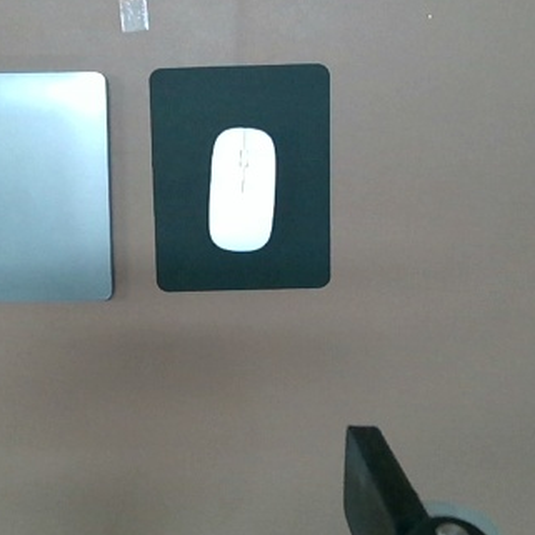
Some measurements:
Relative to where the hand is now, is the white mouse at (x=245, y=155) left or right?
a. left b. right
b

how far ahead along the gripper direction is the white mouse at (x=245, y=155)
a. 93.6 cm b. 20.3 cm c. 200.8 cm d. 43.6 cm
d

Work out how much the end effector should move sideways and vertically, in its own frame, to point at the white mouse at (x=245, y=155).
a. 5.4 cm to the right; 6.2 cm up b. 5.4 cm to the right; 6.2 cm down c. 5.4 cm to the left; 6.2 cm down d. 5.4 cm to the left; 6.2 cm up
a

